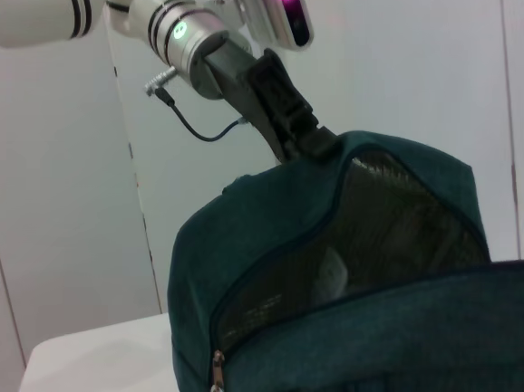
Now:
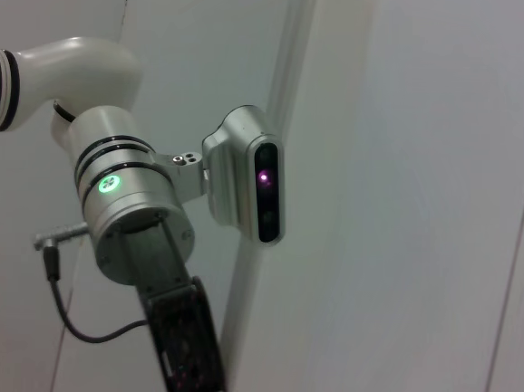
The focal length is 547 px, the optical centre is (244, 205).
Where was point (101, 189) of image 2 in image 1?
[177, 36]
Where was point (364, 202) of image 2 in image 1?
[369, 23]
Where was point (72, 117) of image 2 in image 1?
[125, 7]
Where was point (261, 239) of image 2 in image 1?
[298, 44]
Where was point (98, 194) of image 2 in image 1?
[175, 42]
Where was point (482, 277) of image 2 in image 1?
[480, 34]
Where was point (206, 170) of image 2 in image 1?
[241, 3]
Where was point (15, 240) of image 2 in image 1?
[80, 184]
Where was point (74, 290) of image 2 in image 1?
[145, 209]
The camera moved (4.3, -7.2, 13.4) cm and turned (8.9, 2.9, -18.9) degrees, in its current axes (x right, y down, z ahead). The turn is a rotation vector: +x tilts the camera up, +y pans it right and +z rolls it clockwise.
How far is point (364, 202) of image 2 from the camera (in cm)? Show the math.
Same point in image 1: (369, 23)
Lens distortion: small
With the camera's turn undone = (369, 23) rotated by (-8.9, -2.9, 18.9) degrees = (373, 157)
Disparity in y = 157 − 202 = -45 px
Pixels from centre = 157 − 205 = -48 px
Depth = (focal length × move down − pixels from centre × move ahead) ÷ disparity = (547 × (-7.2) − (-48) × 13.4) ÷ (-45) = (-3938.4 − (-643.2)) ÷ (-45) = -3295.2 ÷ (-45) = 73.2 cm
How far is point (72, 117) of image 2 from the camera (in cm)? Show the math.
Same point in image 1: (125, 7)
Lens distortion: small
With the camera's turn undone = (125, 7) rotated by (-8.9, -2.9, 18.9) degrees = (157, 65)
Disparity in x = 157 − 72 = 85 px
Pixels from centre = 157 − 244 = -87 px
Depth = (focal length × move right − pixels from centre × move ahead) ÷ disparity = (547 × 4.3 − (-87) × 13.4) ÷ 85 = (2352.1 − (-1165.8)) ÷ 85 = 3517.9 ÷ 85 = 41.4 cm
